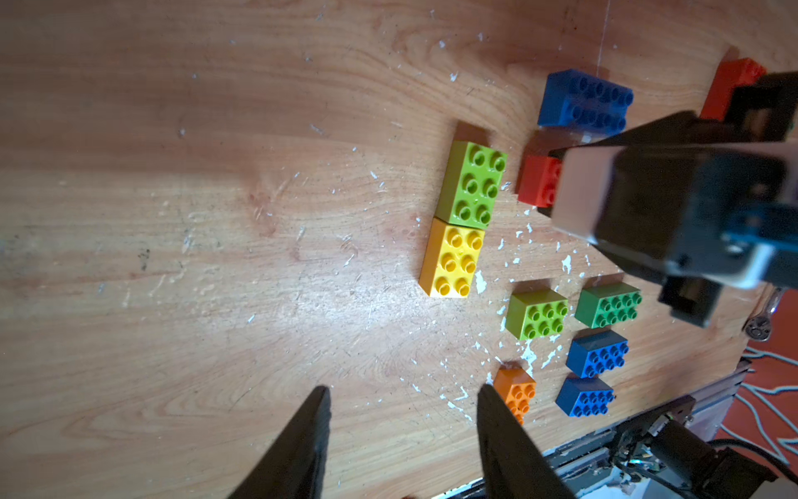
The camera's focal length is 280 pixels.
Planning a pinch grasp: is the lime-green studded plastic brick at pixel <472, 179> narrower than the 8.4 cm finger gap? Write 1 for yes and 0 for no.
1
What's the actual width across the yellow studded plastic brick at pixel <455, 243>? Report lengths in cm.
Around 3.6 cm.
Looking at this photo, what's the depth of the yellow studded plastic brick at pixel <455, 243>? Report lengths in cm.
Around 18.5 cm.
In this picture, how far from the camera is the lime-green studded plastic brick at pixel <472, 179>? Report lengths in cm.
Around 17.3 cm.
